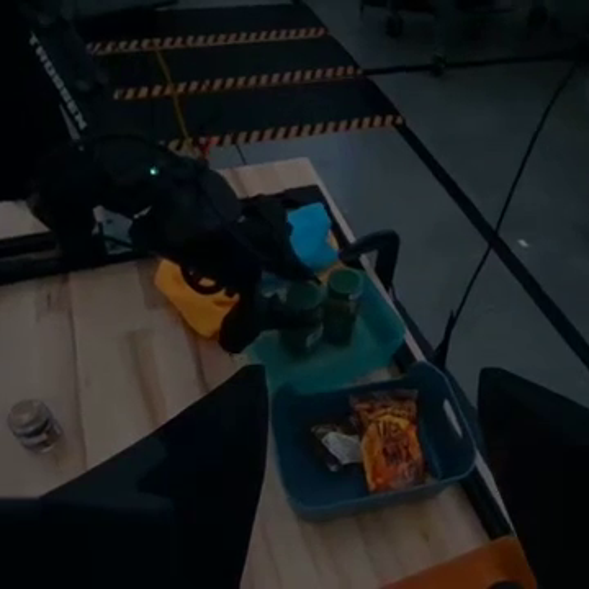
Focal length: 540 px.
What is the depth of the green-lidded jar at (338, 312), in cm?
68.2
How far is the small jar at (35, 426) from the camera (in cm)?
59.0
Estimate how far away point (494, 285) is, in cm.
201.5
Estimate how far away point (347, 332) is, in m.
0.679
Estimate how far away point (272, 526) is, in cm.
55.6
